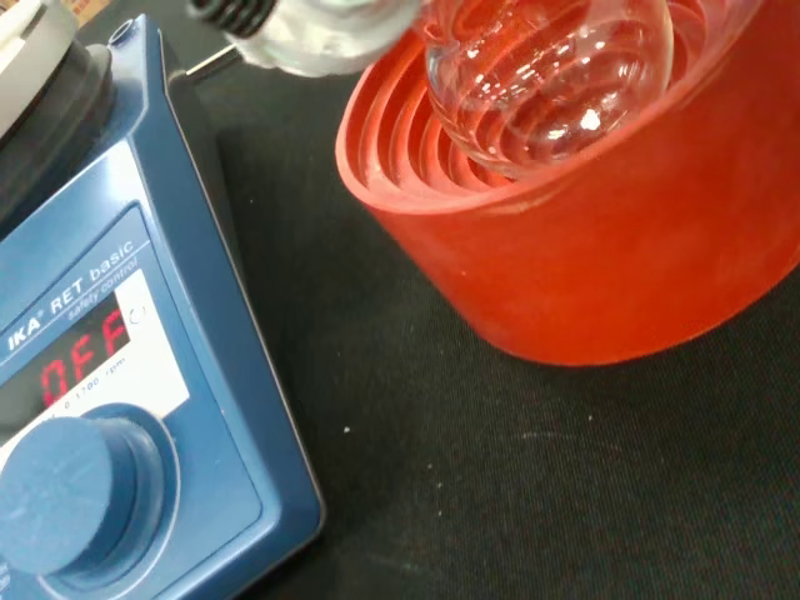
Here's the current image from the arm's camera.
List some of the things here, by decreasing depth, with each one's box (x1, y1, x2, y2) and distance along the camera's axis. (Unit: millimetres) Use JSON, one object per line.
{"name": "blue hotplate stirrer", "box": [0, 2, 324, 600], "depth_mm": 158}
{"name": "clear glass round-bottom flask", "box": [416, 0, 674, 179], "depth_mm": 150}

